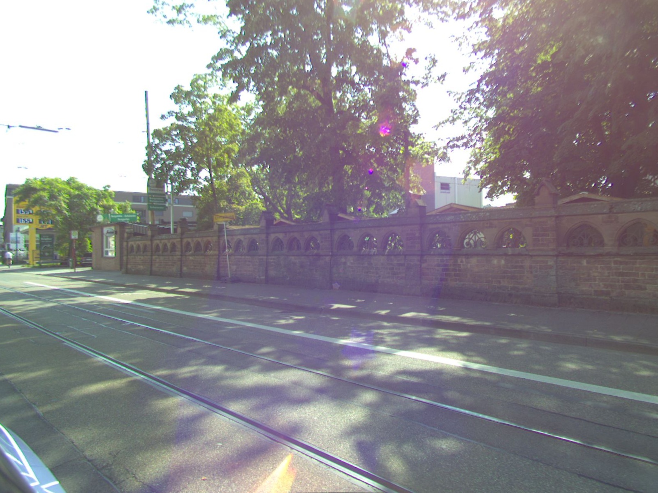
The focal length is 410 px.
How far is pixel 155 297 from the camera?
49.0 ft

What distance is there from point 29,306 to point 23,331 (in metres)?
4.74

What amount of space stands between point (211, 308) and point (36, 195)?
138 feet

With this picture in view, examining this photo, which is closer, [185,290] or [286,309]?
[286,309]

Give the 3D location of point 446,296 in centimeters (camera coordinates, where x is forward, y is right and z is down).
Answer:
(1085, 313, 129)

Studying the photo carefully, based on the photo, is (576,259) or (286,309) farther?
(286,309)

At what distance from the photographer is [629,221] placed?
8137 mm

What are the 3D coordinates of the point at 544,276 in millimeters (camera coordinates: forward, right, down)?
(9135, 4878, 661)

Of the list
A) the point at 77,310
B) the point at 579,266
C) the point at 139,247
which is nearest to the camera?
the point at 579,266

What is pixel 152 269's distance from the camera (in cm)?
2348

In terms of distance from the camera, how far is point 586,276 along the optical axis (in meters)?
8.62

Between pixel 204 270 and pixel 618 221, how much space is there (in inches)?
646

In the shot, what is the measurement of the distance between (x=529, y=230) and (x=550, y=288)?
1381 millimetres

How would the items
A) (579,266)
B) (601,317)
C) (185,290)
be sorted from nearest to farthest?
(601,317) < (579,266) < (185,290)

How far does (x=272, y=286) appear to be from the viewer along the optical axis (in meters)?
15.7

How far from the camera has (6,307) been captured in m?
11.9

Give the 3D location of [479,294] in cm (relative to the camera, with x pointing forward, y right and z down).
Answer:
(1025, 380, 119)

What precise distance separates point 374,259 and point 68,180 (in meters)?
43.0

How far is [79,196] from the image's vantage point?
4138 cm

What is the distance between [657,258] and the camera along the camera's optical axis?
7.82 meters

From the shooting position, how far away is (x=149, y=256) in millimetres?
23536

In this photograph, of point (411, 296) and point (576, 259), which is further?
point (411, 296)

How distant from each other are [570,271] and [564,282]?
286 mm
